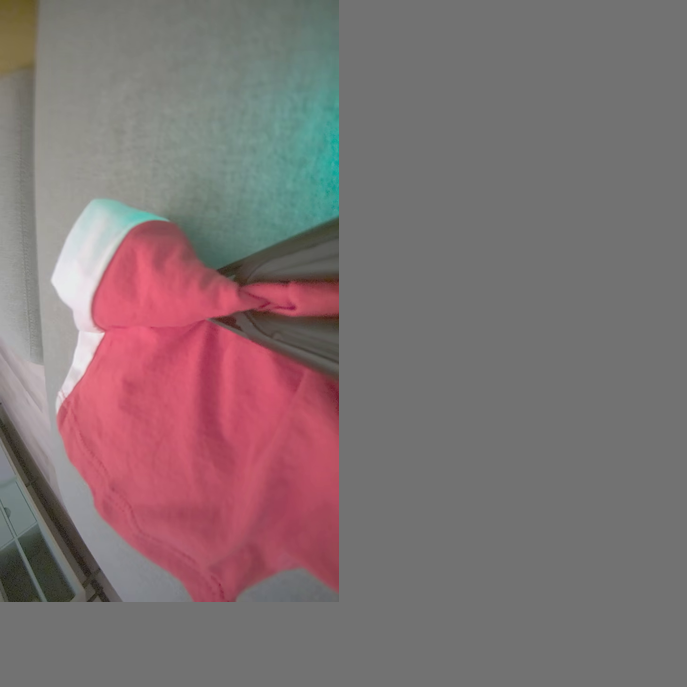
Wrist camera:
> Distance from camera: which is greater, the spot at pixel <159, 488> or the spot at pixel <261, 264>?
the spot at pixel <159, 488>
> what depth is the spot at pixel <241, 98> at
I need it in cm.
8.5 cm
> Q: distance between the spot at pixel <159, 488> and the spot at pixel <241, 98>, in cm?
17.3 cm
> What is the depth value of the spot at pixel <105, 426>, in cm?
12.6 cm
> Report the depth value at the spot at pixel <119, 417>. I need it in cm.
11.8 cm
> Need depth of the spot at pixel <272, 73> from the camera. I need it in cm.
7.8 cm
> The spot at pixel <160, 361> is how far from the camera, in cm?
11.0 cm
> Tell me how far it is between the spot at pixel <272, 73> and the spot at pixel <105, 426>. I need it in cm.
17.4 cm
